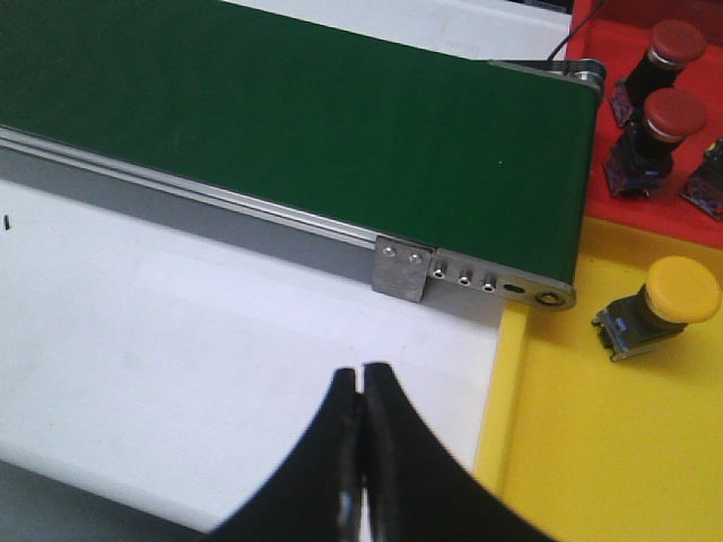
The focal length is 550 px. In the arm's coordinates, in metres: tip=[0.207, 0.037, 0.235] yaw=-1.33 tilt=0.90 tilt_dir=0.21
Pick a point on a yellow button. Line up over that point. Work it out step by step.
Yellow button: at (684, 290)
Where the gripper would land: (357, 525)
Offset right in the image ≈ 0.170 m
Offset up in the image ≈ 0.102 m
Image right, in the arm's axes = (cos(yaw), sin(yaw)) = (cos(-1.33), sin(-1.33)) = (0.238, -0.971)
Image up, in the arm's axes = (-sin(yaw), cos(yaw)) = (0.971, 0.238)
Move = offset right * image right + offset up * image up = 0.170 * (0.238, -0.971) + 0.102 * (0.971, 0.238) = (0.140, -0.141) m
Goal = tip + move = (0.207, 0.037) + (0.140, -0.141) = (0.347, -0.104) m
Length of the move = sqrt(0.140^2 + (-0.141)^2) = 0.199 m
Lined up to begin with (within 0.02 m)? 0.199 >= 0.02, so no
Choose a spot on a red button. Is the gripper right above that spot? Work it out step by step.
Red button: at (679, 42)
Where the gripper would land: (357, 525)
Offset right in the image ≈ 0.224 m
Offset up in the image ≈ 0.291 m
Image right, in the arm's axes = (cos(yaw), sin(yaw)) = (cos(-1.33), sin(-1.33)) = (0.238, -0.971)
Image up, in the arm's axes = (-sin(yaw), cos(yaw)) = (0.971, 0.238)
Move = offset right * image right + offset up * image up = 0.224 * (0.238, -0.971) + 0.291 * (0.971, 0.238) = (0.336, -0.148) m
Goal = tip + move = (0.207, 0.037) + (0.336, -0.148) = (0.543, -0.111) m
Length of the move = sqrt(0.336^2 + (-0.148)^2) = 0.367 m
Lined up (within 0.02 m)? 0.367 >= 0.02, so no
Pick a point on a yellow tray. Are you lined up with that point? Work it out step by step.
Yellow tray: at (601, 448)
Where the gripper would land: (357, 525)
Offset right in the image ≈ 0.142 m
Offset up in the image ≈ 0.039 m
Image right, in the arm's axes = (cos(yaw), sin(yaw)) = (cos(-1.33), sin(-1.33)) = (0.238, -0.971)
Image up, in the arm's axes = (-sin(yaw), cos(yaw)) = (0.971, 0.238)
Move = offset right * image right + offset up * image up = 0.142 * (0.238, -0.971) + 0.039 * (0.971, 0.238) = (0.072, -0.129) m
Goal = tip + move = (0.207, 0.037) + (0.072, -0.129) = (0.279, -0.092) m
Length of the move = sqrt(0.072^2 + (-0.129)^2) = 0.148 m
Lined up (within 0.02 m)? 0.148 >= 0.02, so no
